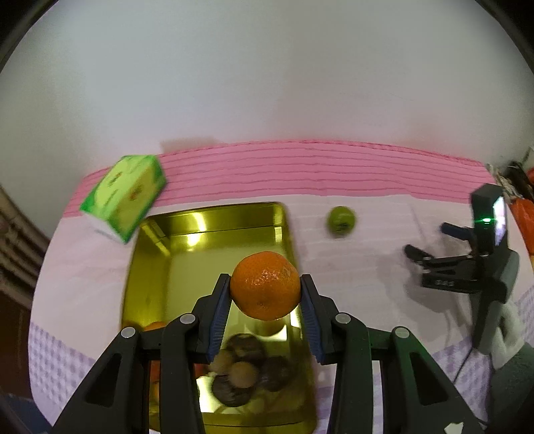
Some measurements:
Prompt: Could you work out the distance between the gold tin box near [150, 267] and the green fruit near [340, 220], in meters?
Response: About 0.238 meters.

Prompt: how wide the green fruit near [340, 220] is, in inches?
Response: Around 1.5 inches across.

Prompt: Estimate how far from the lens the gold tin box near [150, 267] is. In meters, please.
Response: Roughly 0.219 meters from the viewpoint.

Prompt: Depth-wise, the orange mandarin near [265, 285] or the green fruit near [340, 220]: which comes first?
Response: Looks like the orange mandarin.

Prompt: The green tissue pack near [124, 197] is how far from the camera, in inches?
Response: Roughly 9.1 inches.

